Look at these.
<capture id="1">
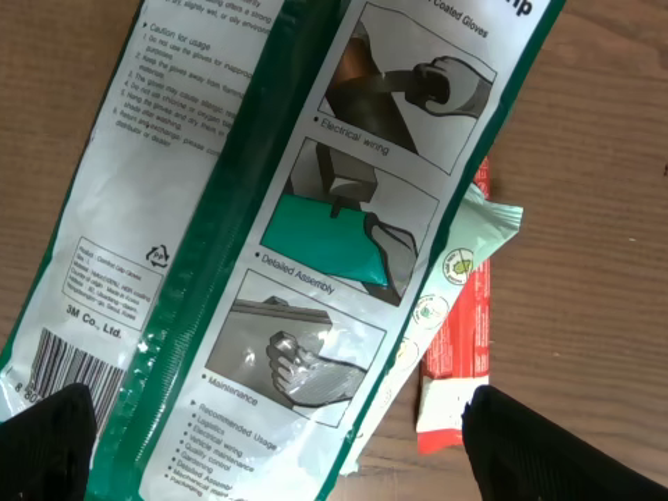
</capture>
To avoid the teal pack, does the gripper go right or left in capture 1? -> right
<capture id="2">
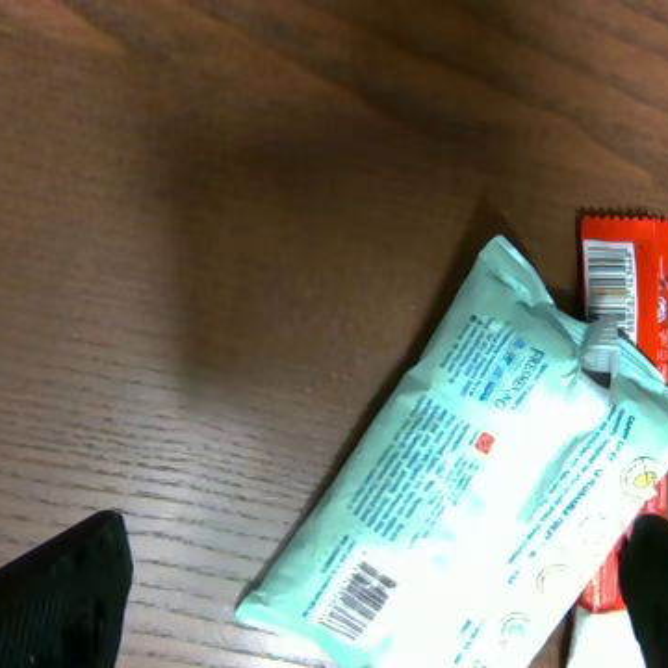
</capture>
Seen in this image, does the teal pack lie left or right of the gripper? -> right
